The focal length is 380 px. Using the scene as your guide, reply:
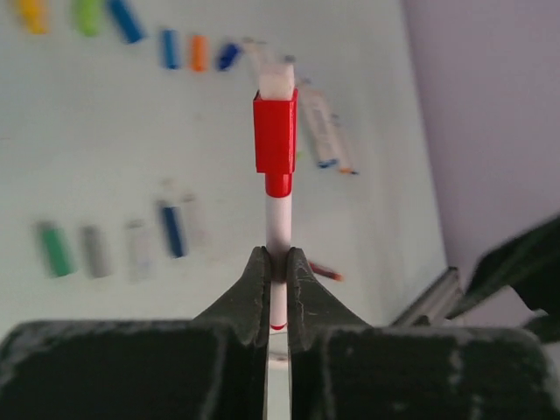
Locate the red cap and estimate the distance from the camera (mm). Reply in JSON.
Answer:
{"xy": [276, 131], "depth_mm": 107}

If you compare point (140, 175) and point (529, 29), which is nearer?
point (140, 175)

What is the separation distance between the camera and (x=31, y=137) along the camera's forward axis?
24.0 centimetres

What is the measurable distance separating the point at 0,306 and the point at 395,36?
71.5 centimetres

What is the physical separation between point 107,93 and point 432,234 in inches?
25.52

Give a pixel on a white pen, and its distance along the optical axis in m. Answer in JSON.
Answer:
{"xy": [278, 220], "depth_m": 0.124}

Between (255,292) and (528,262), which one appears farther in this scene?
(528,262)

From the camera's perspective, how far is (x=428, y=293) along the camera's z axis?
688 mm

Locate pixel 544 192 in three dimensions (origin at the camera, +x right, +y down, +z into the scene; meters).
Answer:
(0.489, -0.031, 0.680)

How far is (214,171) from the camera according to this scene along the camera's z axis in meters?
0.35

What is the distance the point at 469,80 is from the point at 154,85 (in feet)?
2.10

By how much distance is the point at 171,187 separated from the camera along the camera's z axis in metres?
0.31

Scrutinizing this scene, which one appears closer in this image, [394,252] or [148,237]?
[148,237]

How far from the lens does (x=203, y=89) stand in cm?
34.7

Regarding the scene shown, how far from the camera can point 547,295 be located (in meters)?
0.28

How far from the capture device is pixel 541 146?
2.191 ft

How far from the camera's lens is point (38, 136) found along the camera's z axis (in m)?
0.24

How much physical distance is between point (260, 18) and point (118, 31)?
6.98 inches

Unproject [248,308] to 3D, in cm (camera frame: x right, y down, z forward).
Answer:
(-0.7, 2.3, 8.7)
